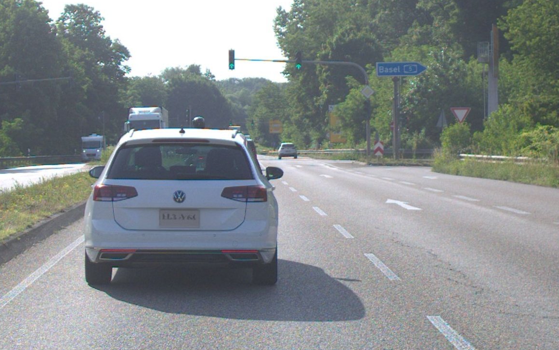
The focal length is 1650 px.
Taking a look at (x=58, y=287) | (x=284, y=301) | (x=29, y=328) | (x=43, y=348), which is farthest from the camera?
(x=58, y=287)

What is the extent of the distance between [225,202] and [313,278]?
2.63m

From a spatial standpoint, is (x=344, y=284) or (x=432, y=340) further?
(x=344, y=284)

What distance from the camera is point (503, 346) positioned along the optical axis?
11534 mm

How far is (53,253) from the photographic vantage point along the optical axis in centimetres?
1886

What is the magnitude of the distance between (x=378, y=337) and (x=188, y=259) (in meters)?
2.48

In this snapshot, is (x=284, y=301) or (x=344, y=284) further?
(x=344, y=284)

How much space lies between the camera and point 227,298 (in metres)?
14.5

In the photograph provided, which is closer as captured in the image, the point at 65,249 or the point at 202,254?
the point at 202,254

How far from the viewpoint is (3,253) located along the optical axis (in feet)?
57.7

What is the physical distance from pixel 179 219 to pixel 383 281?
9.70ft

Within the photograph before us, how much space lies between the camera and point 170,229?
1381cm

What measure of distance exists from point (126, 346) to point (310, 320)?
6.68 feet

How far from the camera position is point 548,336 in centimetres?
1219

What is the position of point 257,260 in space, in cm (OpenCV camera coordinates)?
(-18, 71, 1386)

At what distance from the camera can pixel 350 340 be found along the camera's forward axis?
465 inches

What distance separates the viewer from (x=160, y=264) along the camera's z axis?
1385cm

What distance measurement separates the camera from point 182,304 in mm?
13884

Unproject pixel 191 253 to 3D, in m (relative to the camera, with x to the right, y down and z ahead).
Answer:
(-0.74, 0.65, 13.75)

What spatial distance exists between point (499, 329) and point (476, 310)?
1.16 metres

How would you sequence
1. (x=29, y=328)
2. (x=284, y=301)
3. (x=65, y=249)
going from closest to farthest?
(x=29, y=328) → (x=284, y=301) → (x=65, y=249)

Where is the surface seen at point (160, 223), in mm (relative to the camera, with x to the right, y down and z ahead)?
(-1000, 407, 13807)

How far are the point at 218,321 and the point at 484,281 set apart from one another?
13.4ft
